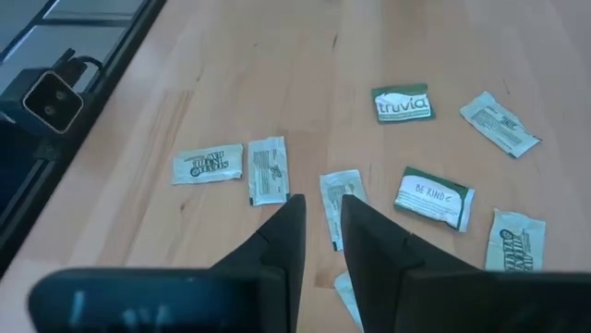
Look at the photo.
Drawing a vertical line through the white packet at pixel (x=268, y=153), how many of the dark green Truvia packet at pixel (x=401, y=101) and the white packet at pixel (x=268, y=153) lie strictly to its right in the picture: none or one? one
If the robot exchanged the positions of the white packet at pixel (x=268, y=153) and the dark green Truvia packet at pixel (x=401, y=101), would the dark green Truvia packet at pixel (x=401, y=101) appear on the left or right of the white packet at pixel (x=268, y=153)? left
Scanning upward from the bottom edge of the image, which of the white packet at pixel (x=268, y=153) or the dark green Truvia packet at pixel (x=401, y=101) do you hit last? the dark green Truvia packet
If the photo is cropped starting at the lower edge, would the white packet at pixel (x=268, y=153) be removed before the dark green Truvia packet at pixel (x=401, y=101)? yes
